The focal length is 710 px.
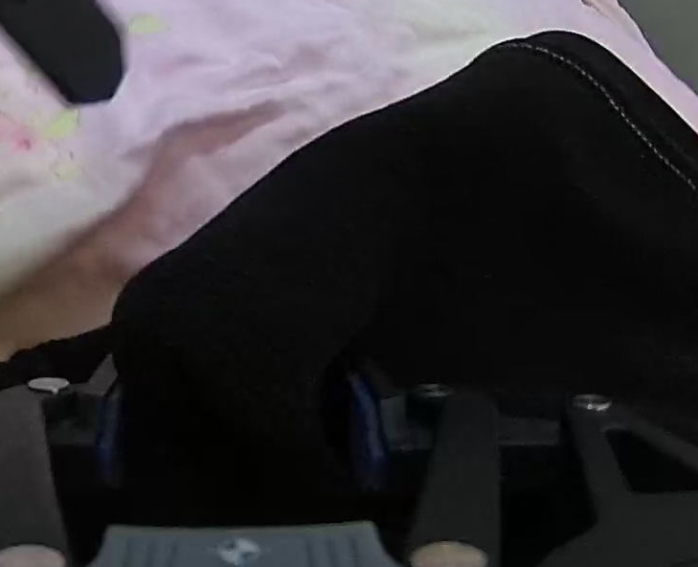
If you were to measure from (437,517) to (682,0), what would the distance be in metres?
1.15

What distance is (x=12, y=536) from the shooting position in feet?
0.20

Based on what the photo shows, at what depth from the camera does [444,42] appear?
0.45m

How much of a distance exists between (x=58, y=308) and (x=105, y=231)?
0.03m

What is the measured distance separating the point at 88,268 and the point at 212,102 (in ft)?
0.36

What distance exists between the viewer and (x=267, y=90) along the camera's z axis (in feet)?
0.99

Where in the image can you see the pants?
(538, 233)

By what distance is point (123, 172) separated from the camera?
22.2cm

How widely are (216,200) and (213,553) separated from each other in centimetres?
20.1

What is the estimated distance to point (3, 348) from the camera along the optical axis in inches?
6.32

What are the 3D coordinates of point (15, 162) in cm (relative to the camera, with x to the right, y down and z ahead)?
(-10.0, -3.5, 19.8)

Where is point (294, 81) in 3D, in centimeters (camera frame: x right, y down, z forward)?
(-2.4, -9.2, 32.0)

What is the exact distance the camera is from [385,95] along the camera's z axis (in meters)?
0.36

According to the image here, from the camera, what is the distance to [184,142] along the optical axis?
0.25 meters

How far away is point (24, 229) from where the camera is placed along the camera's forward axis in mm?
185
